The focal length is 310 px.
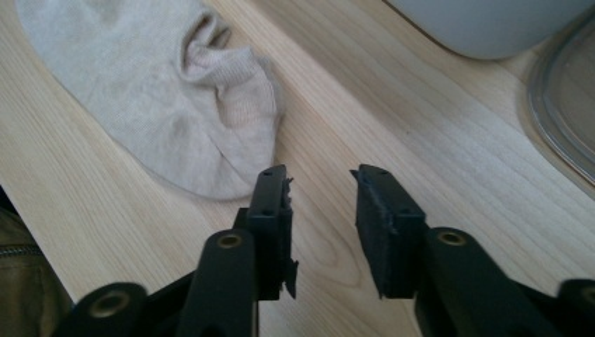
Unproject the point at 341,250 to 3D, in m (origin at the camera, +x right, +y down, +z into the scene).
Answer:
(0.020, 0.038, 0.139)

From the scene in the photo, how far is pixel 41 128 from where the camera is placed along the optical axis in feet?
0.576

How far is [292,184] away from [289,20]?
0.086 metres

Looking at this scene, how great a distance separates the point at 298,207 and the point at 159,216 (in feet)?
0.237

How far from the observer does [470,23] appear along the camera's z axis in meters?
0.117

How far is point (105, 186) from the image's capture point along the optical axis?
0.536 ft

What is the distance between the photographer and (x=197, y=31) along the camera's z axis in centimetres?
16.4

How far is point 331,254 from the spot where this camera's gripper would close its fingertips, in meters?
0.044

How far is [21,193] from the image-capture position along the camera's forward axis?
0.562 feet

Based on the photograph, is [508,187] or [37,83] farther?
[37,83]

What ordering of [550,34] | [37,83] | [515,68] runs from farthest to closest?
[37,83]
[515,68]
[550,34]

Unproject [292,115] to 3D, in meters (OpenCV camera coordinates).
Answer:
(-0.002, -0.026, 0.152)

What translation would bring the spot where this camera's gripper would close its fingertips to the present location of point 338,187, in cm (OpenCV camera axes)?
(1.1, 0.2, 3.1)

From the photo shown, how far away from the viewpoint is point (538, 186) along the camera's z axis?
5.12 inches

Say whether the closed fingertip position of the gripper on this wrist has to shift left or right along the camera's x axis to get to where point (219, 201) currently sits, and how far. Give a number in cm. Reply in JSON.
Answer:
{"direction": "left", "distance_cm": 4.7}

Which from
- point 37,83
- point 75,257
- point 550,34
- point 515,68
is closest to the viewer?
point 550,34

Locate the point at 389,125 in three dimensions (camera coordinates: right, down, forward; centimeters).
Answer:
(4.4, -2.0, 14.4)

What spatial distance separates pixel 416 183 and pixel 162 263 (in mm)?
129

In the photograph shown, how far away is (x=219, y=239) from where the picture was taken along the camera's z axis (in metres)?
0.069

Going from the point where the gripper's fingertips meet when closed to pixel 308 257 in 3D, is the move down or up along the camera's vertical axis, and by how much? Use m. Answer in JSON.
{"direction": "down", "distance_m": 0.035}

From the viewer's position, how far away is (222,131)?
15.6 cm

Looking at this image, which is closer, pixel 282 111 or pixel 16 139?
pixel 282 111

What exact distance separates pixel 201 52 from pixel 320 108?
70 millimetres

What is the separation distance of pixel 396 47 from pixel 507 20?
0.162 ft

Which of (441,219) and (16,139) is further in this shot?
(16,139)

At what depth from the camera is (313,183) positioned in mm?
146
